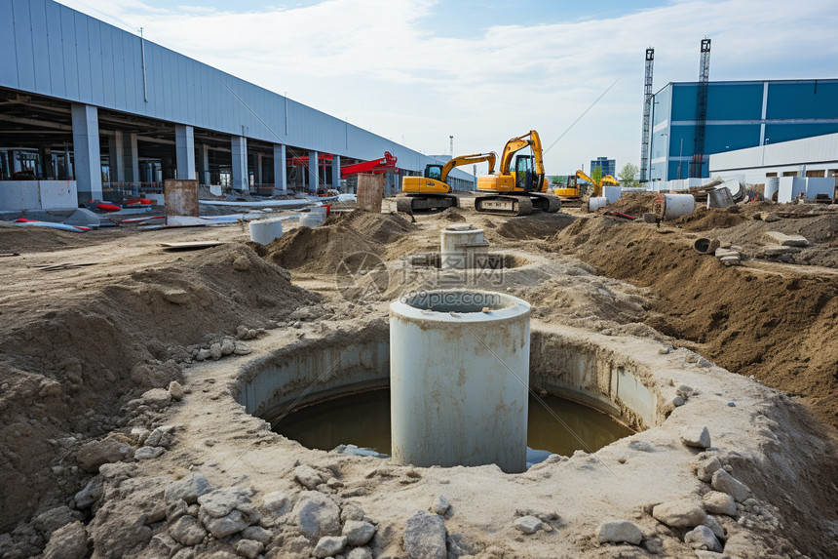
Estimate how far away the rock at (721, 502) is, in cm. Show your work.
Edge pixels: (702, 501), (735, 505)
True size ≈ 24.8 cm
Size in pixels = √((735 − 702)² + (505 − 501)²) = 33 px
Focal length ≈ 540 px
Distance from the camera = focal length × true size ÷ size in pixels = 540 × 24.8 ÷ 33 = 405.8 cm
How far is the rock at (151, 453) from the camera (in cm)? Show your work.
Edge pixels: (133, 454), (164, 450)
True size ≈ 28.5 cm
Size in pixels = √((164 − 133)² + (454 − 450)²) = 31 px
Distance from the camera = focal length × true size ÷ size in pixels = 540 × 28.5 ÷ 31 = 496.5 cm
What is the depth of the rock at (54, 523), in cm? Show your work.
Edge pixels: (43, 535), (80, 511)
True size ≈ 34.3 cm
Size in pixels = √((80 − 43)² + (535 − 511)²) = 44 px
Distance from the camera = focal length × true size ÷ size in pixels = 540 × 34.3 ÷ 44 = 421.0 cm
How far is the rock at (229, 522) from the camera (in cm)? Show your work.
Edge pixels: (206, 528), (247, 520)
True size ≈ 28.8 cm
Size in pixels = √((247 − 206)² + (528 − 520)²) = 42 px
Distance from the camera = focal length × true size ÷ size in pixels = 540 × 28.8 ÷ 42 = 370.3 cm
